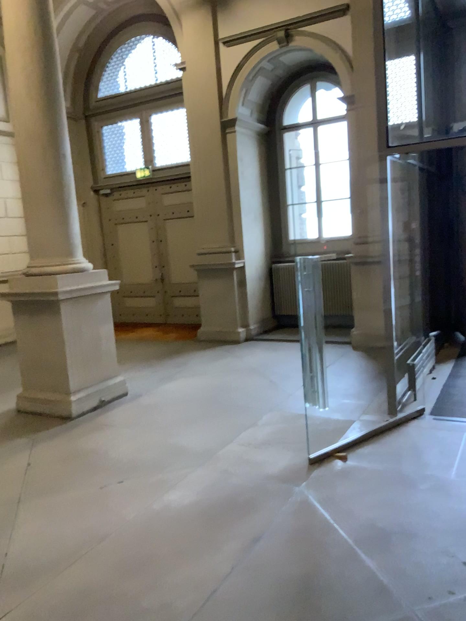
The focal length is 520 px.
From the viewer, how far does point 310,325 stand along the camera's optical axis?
148 inches

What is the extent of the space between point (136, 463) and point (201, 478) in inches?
24.5

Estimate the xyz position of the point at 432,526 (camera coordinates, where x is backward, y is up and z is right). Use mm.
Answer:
(-2951, -1235, 1122)

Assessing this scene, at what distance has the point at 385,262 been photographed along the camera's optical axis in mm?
4574

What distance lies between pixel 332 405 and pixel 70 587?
9.57ft

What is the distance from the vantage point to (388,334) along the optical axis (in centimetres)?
466

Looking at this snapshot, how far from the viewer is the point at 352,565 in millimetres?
2660

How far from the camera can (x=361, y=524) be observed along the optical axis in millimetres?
3027

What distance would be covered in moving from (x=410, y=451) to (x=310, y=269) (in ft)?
5.17

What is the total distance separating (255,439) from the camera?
14.4 feet

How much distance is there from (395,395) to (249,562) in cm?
240

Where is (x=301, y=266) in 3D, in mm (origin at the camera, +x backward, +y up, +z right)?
(-3771, 303, 485)

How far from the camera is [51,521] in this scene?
10.8ft

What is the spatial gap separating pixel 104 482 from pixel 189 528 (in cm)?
95

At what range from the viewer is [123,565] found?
2.81m

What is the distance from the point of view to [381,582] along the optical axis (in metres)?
2.51

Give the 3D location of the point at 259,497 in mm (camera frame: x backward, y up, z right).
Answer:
(-3430, -1243, 170)
